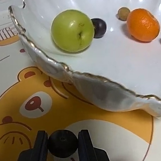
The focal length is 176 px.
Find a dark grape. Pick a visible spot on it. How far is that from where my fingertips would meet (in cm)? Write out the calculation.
Where the fingertips would meet: at (63, 137), depth ~ 12.9 cm
Dark grape: at (62, 144), depth ~ 11.0 cm
Forward = object depth - fingertip depth = 11.0 - 12.9 = -1.9 cm
Right of the fingertips ~ -0.1 cm
Down from the fingertips ~ -0.1 cm
Distance = sqrt(forward**2 + right**2 + down**2) = sqrt((-1.9)**2 + (-0.1)**2 + (-0.1)**2) = 1.9 cm
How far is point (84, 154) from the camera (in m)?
0.091
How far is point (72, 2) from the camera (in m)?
0.255
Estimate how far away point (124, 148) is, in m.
0.133
